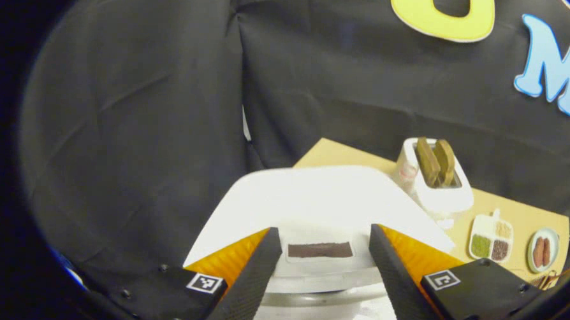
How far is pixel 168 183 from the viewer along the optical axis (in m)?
0.716

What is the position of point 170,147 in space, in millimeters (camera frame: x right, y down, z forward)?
(-427, -42, 671)

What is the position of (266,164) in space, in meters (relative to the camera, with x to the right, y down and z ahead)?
(-0.094, 0.027, 1.047)

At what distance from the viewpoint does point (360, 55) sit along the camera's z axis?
19.46 inches

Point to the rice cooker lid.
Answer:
(321, 200)

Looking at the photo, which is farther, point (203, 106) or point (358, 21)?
point (203, 106)

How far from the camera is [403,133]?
593 millimetres

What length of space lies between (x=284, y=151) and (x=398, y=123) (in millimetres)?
498

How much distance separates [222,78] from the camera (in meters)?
0.696

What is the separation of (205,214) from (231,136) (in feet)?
1.466

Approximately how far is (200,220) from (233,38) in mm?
915

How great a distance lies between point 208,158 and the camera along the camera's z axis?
2.698ft

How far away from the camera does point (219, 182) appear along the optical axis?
91.9 cm

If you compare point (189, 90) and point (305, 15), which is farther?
point (189, 90)

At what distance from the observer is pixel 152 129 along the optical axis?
0.587 m

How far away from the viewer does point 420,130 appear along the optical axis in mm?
548

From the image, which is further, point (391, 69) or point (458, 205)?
point (391, 69)

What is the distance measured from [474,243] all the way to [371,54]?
27.35 inches
